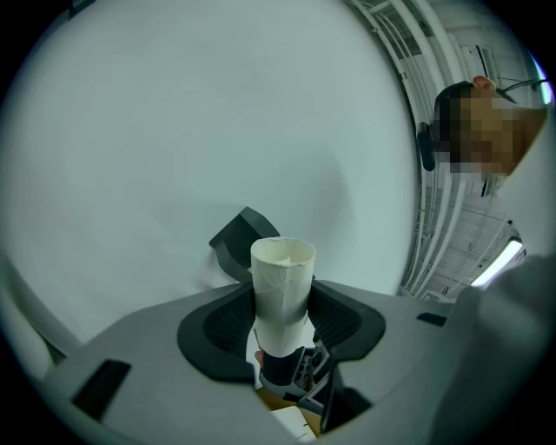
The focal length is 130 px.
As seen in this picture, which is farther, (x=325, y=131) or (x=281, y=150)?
(x=325, y=131)

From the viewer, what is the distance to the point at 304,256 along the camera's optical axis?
92 millimetres

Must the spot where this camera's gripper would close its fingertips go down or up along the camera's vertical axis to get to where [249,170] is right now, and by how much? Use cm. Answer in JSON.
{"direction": "up", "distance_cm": 14.2}

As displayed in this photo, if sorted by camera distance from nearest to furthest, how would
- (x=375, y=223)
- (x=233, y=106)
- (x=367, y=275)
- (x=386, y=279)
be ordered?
(x=233, y=106) → (x=375, y=223) → (x=367, y=275) → (x=386, y=279)

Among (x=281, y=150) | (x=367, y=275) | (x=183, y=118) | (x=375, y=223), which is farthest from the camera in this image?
(x=367, y=275)

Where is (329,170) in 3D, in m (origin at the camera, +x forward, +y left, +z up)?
(0.311, -0.128, 0.128)

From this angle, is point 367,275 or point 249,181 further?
point 367,275

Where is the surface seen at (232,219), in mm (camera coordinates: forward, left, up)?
(226, 84, 3)

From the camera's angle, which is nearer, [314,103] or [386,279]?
[314,103]

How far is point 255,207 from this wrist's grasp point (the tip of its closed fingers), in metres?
0.16

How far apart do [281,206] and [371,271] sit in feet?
2.44

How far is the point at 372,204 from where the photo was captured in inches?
18.47

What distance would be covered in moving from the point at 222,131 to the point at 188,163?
0.08m

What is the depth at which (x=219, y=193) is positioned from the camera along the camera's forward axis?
0.673 ft

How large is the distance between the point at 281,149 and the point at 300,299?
0.25 m

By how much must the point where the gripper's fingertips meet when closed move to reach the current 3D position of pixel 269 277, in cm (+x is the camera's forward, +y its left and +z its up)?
(-3.7, 1.4, 2.0)

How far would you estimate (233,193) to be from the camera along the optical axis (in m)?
0.22

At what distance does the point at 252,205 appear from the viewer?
238 millimetres

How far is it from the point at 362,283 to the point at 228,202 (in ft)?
2.65

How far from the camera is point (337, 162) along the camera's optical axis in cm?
31.8

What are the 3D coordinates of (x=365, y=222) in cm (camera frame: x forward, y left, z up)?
(47.1, -34.4, -0.8)

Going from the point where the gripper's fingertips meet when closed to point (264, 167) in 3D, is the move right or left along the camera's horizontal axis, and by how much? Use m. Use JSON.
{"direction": "left", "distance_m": 0.036}

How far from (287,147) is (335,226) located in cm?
26.3

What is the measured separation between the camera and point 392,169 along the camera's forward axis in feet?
1.73

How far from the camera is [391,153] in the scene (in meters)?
0.49

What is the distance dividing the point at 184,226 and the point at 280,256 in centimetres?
18.4

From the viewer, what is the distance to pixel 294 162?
259mm
